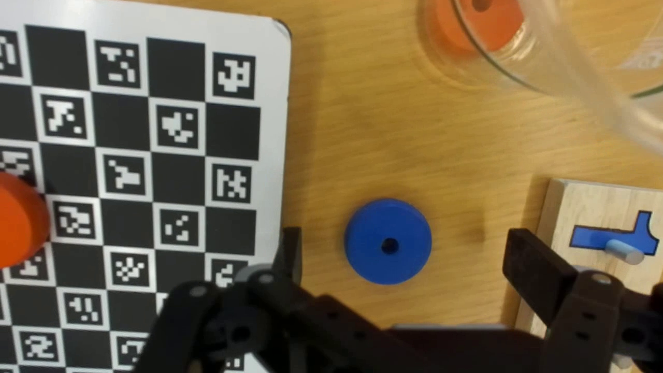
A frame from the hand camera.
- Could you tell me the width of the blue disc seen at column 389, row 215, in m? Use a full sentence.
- Side to side, the width of the blue disc seen at column 389, row 215 is about 0.038 m.
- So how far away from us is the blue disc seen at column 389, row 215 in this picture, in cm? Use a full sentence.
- The blue disc seen at column 389, row 215 is at a depth of 16.0 cm.
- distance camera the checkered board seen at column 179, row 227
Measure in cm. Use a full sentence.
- Looking through the camera, the checkered board seen at column 179, row 227 is about 15.1 cm away.
